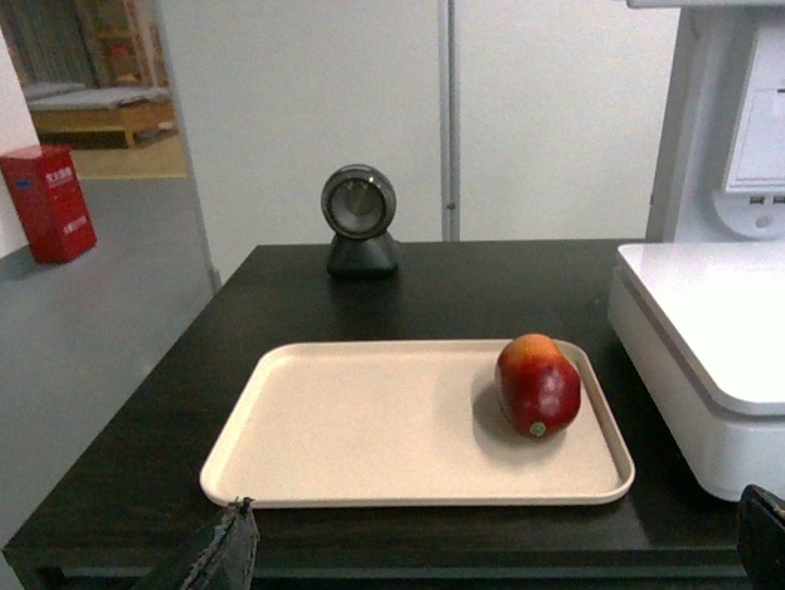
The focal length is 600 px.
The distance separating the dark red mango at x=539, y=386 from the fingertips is 33.6 cm.
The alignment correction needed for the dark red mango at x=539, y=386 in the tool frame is 6.6 cm right and 15.9 cm down.
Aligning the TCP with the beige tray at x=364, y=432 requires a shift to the left.
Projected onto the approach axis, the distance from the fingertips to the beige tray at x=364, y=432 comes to 30.7 cm.
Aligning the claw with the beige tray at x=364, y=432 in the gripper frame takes 6.4 cm left and 21.3 cm down.
